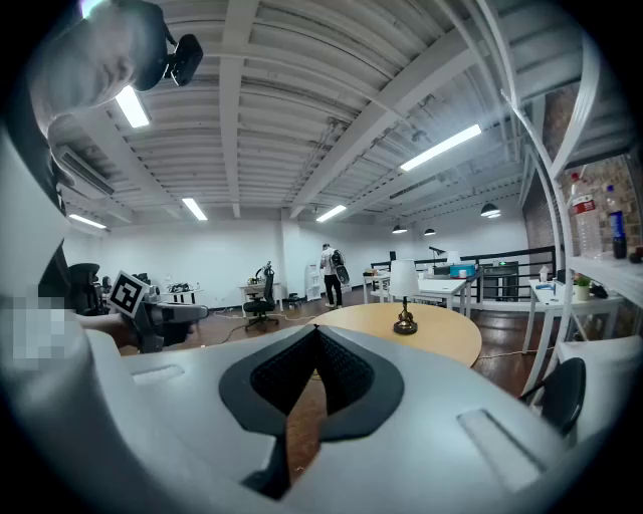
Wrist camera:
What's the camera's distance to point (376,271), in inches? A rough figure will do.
123
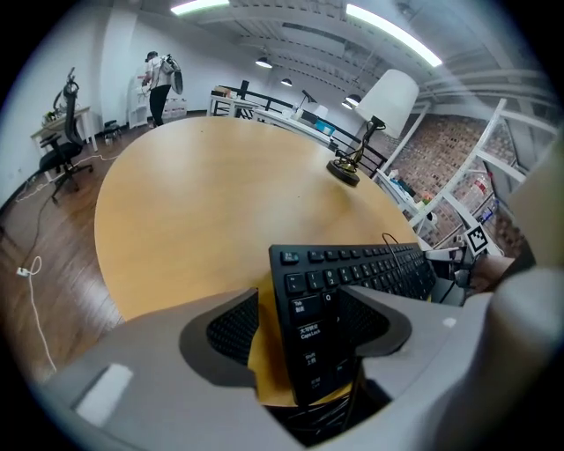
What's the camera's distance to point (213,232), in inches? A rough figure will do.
5
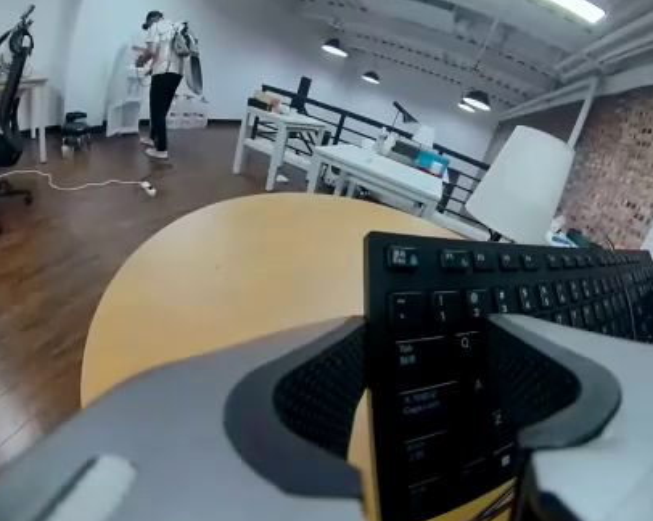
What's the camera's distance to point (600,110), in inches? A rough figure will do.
48
